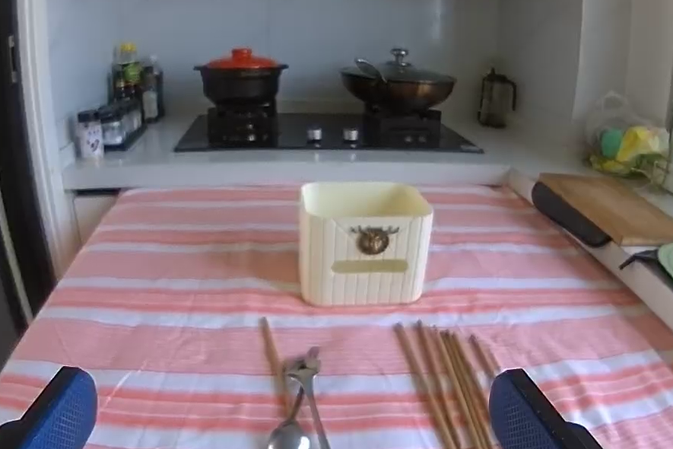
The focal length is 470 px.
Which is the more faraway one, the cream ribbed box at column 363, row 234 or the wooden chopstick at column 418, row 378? The cream ribbed box
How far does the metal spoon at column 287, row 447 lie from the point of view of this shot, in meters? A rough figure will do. 0.39 meters
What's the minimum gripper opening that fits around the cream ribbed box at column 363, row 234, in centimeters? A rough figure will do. 16 centimeters
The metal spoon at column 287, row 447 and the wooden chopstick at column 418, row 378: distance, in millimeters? 172 millimeters
